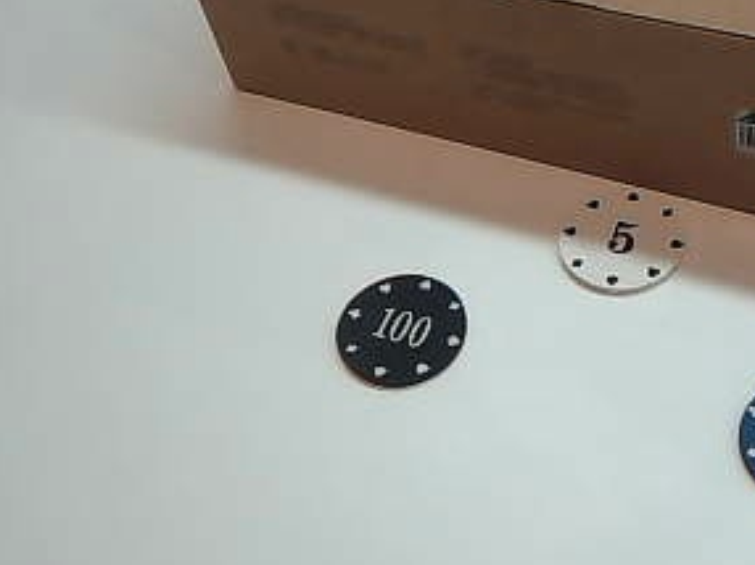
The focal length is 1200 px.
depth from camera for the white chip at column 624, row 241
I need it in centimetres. 35.7 centimetres
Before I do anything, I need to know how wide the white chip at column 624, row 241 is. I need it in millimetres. 36 millimetres
